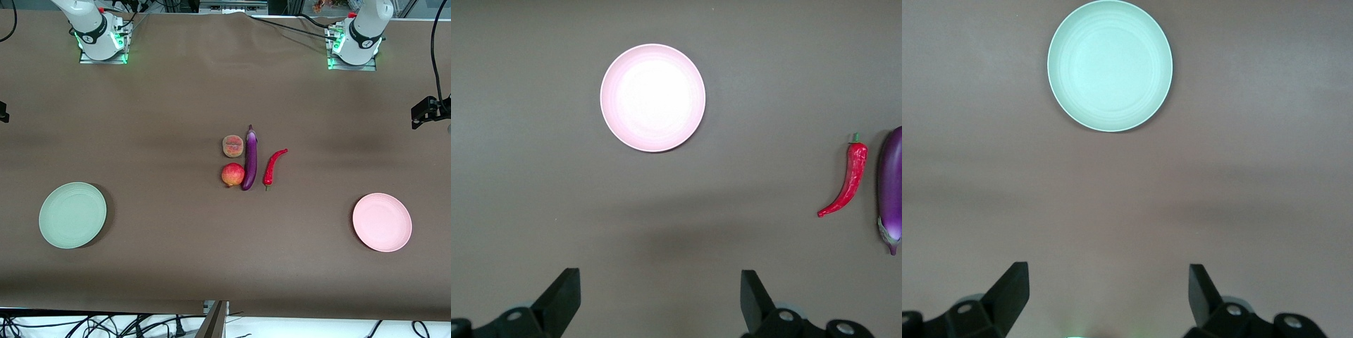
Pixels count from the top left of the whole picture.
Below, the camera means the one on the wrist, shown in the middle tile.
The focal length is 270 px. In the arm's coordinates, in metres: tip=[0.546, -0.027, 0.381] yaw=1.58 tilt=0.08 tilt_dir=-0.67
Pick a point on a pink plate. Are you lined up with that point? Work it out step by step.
Pink plate: at (653, 97)
Spot straight below the gripper: (683, 174)
Gap right in the picture ~ -0.054 m
Gap up in the picture ~ 0.150 m
Picture right, in the arm's axes = (cos(yaw), sin(yaw)) = (cos(1.58), sin(1.58)) = (-0.009, 1.000)
Picture up, in the arm's axes = (-sin(yaw), cos(yaw)) = (-1.000, -0.009)
Move = gap right * picture right + gap up * picture up = -0.054 * (-0.009, 1.000) + 0.150 * (-1.000, -0.009) = (-0.150, -0.055) m
Target = tip + move = (0.546, -0.027) + (-0.150, -0.055) = (0.396, -0.082) m
Length of the move = sqrt((-0.150)**2 + (-0.055)**2) = 0.160 m
Lined up (within 0.02 m)? 0.160 >= 0.02, so no
